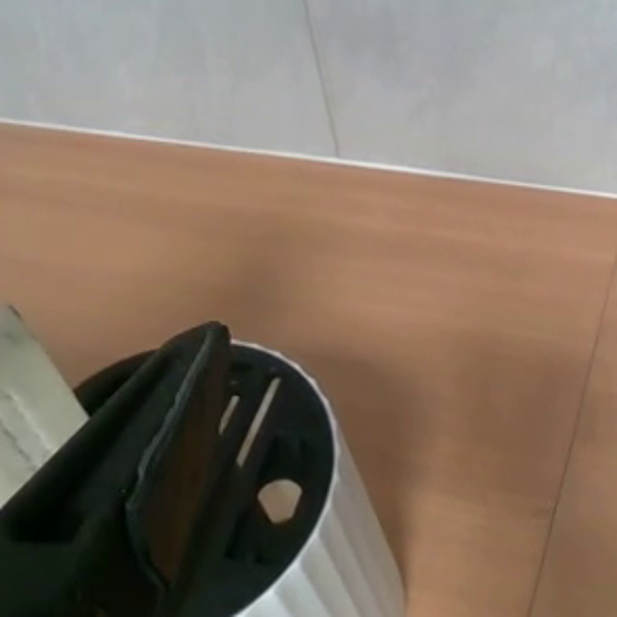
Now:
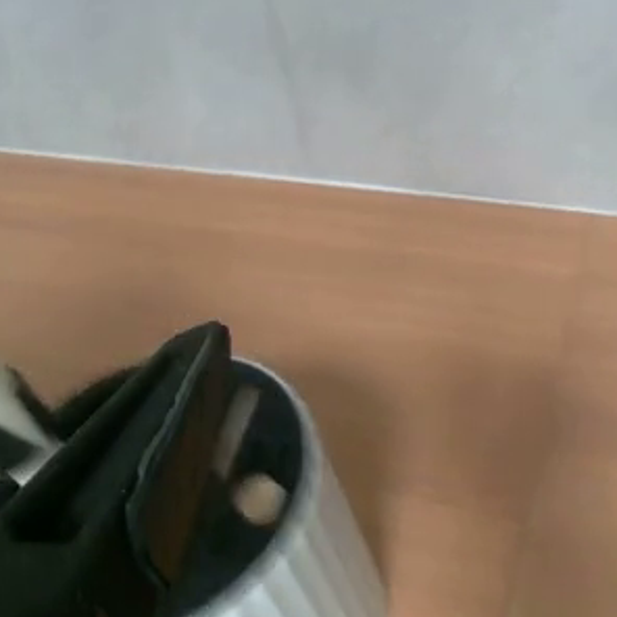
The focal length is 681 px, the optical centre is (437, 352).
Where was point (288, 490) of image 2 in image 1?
[303, 488]
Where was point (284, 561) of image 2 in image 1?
[297, 562]
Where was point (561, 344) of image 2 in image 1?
[593, 337]
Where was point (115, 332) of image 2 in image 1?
[140, 313]
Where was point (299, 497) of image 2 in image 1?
[313, 495]
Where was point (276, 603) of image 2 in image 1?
[287, 606]
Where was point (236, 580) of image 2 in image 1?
[247, 583]
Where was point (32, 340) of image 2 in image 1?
[58, 320]
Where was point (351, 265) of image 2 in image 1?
[378, 250]
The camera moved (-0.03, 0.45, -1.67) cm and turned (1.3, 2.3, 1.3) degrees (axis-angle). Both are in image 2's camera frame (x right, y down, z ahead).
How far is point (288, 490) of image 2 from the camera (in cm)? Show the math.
In image 1: (303, 488)
Lens distortion: small
With the camera's turn undone = (303, 488) rotated by (-1.3, -2.3, -1.3) degrees = (277, 509)
Shift in y = 509 - 490 = 19 px
Pixels from centre = 509 - 352 = 157 px
Depth = (focal length · move down - pixels from centre · move ahead) / shift = (681 · 0.45 - 157 · (-1.67)) / 19 = (306.45 - (-262.19)) / 19 = 568.64 / 19 = 29.9 cm
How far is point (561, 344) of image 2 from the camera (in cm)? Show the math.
In image 1: (593, 337)
Lens distortion: small
With the camera's turn undone = (593, 337) rotated by (-1.3, -2.3, -1.3) degrees = (564, 349)
Shift in y = 349 - 344 = 5 px, too small to triangulate
Depth by eye ≈ 62.1 cm
